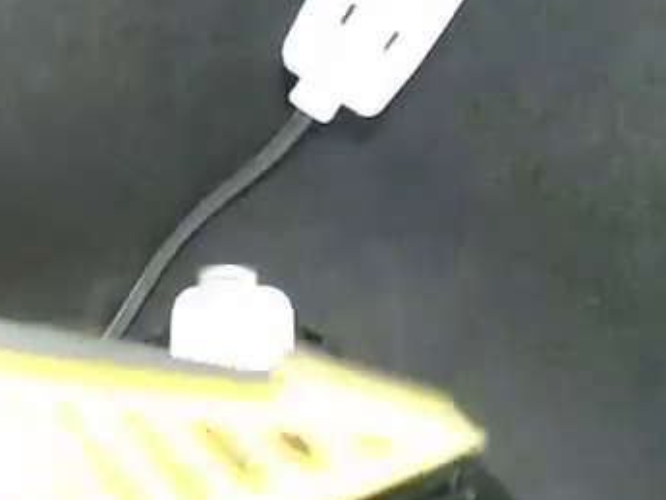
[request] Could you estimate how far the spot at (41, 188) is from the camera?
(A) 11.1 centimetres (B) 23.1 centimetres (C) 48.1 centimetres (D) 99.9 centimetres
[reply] B
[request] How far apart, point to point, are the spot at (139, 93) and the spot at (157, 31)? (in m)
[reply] 0.016 metres
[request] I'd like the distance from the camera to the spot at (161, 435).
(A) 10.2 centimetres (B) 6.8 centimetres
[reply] B
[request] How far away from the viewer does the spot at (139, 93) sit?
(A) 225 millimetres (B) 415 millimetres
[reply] A
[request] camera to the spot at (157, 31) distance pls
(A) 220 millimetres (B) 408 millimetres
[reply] A
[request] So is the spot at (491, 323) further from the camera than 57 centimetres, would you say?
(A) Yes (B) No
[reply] B
